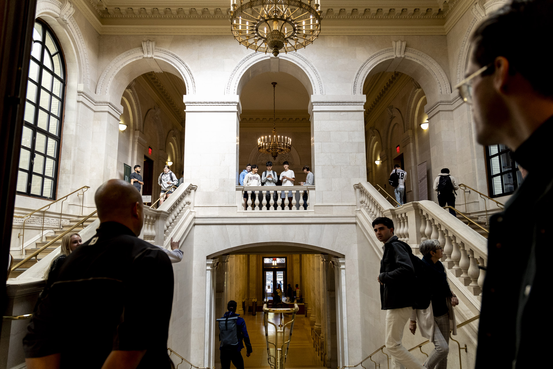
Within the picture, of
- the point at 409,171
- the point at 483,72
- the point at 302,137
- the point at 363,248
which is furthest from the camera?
the point at 302,137

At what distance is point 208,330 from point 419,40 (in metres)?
10.5

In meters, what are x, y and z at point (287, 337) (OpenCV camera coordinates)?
(0.47, 6.45, 15.05)

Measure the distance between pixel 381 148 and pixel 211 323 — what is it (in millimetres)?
12464

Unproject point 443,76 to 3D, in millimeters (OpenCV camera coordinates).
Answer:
(5070, -3264, 10820)

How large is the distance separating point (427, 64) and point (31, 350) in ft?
38.9

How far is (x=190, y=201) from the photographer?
9.80 m

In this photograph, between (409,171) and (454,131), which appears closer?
(454,131)

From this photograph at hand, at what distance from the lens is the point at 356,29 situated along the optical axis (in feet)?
36.5

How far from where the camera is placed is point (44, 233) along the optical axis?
8.40 meters

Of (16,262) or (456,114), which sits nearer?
(16,262)

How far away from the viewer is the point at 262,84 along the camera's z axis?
54.8 ft

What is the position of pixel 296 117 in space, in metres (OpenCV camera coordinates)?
(1.14, -3.79, 20.14)

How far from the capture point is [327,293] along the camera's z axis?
12.4m

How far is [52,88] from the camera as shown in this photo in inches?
376

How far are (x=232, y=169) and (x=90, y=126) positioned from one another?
446cm

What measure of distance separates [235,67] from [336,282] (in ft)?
23.1

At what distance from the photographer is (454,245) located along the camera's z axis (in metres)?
5.18

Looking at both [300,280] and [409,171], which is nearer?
[409,171]

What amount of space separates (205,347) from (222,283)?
362 centimetres

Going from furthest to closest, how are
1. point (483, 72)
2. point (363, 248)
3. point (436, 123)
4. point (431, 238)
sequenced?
point (436, 123) > point (363, 248) > point (431, 238) > point (483, 72)

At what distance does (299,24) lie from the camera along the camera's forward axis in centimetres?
876

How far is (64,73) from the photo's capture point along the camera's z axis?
10055 millimetres
